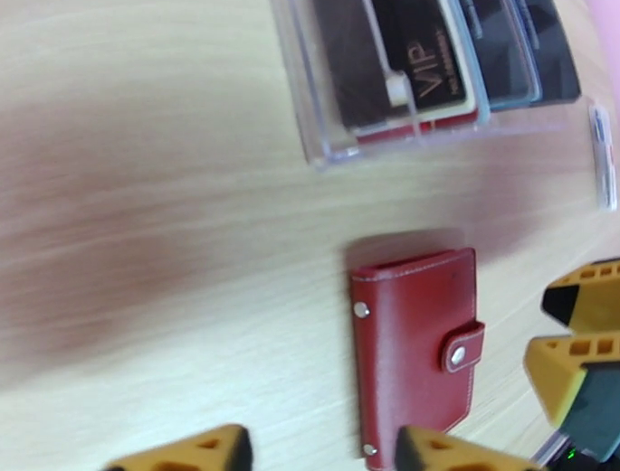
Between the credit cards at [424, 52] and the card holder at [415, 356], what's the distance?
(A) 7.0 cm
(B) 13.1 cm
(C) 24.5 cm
B
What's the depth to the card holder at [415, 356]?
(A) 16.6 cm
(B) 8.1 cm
A
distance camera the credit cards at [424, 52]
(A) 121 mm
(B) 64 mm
A
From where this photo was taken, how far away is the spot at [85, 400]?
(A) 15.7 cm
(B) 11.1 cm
B
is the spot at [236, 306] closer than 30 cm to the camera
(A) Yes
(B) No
A
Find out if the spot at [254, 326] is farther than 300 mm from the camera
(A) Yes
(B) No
B
